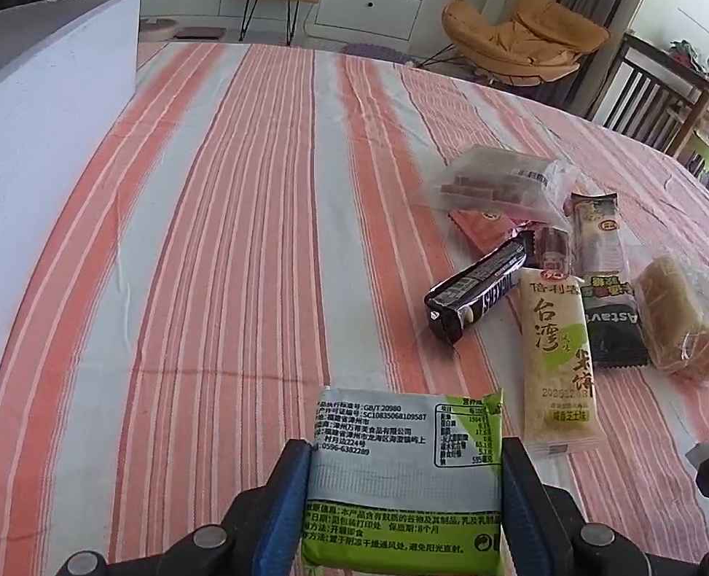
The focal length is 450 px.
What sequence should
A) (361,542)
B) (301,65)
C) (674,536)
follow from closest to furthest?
(361,542), (674,536), (301,65)

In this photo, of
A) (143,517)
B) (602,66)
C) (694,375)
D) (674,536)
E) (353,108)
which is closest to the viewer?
(143,517)

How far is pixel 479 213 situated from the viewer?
27.1 centimetres

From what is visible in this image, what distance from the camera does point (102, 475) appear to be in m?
0.134

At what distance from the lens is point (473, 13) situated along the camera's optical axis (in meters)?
1.856

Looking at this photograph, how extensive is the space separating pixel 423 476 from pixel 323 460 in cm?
2.5

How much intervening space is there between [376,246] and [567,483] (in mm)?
162

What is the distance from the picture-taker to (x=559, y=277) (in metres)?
0.219

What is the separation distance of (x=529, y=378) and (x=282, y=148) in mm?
233

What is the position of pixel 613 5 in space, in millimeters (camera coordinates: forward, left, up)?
(1805, -1353, 1616)

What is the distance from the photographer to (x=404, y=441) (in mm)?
108

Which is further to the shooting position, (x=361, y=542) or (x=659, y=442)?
(x=659, y=442)

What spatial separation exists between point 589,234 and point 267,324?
251mm

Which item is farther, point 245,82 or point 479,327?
point 245,82

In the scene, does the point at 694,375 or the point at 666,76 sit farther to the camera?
the point at 666,76

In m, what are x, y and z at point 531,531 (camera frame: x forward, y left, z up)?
(0.072, -0.034, -0.047)

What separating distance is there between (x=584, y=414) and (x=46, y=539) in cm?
22.4

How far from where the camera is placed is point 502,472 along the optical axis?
3.88 inches

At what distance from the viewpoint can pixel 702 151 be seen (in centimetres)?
148.1

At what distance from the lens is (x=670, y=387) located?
22.4 centimetres

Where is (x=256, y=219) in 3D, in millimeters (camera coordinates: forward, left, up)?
(251, 56, 39)

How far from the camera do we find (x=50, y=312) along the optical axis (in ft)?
0.579

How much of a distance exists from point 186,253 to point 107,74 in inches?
6.77
